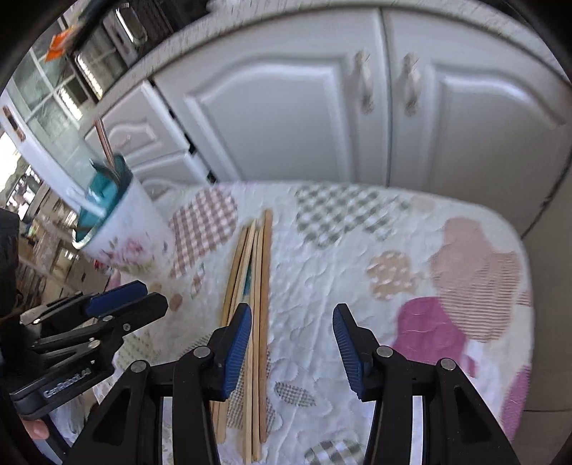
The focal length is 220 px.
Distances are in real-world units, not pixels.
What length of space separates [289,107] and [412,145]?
0.23 m

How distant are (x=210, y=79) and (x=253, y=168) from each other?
246 mm

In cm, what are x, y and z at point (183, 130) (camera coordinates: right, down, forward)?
(-25.1, -29.4, 42.1)

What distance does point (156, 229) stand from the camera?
0.24m

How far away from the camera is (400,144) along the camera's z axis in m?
0.33

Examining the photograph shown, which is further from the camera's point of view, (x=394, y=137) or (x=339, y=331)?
(x=394, y=137)

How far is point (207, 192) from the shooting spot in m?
0.31

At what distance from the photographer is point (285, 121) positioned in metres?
0.36

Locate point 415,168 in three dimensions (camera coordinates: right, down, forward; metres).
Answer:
(0.249, -0.169, 0.359)

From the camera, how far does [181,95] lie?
32.7cm

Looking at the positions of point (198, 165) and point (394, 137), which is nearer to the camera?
point (394, 137)

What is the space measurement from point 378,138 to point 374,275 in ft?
0.93

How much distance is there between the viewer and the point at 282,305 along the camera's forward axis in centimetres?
19.8

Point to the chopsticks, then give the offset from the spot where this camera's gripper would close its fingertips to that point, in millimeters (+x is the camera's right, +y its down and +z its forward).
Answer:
[259,286], offset (-29, -5, 80)

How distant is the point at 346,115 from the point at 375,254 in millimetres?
265

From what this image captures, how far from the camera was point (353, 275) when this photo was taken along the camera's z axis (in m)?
0.19

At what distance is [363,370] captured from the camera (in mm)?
70

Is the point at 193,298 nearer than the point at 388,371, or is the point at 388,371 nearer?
the point at 388,371
